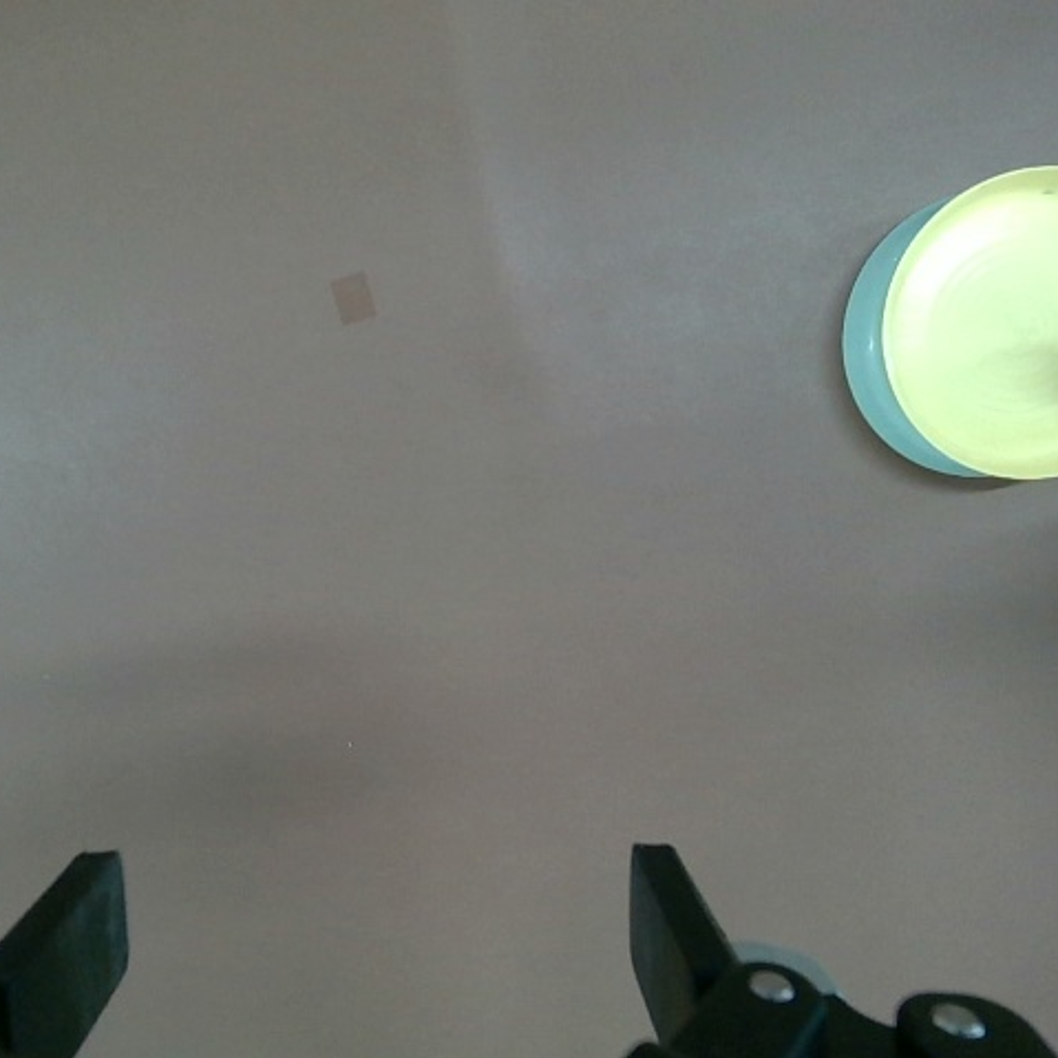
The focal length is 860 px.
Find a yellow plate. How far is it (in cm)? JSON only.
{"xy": [1010, 303], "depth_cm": 52.2}
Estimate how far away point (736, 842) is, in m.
0.588
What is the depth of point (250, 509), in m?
0.584
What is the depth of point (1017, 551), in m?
0.559
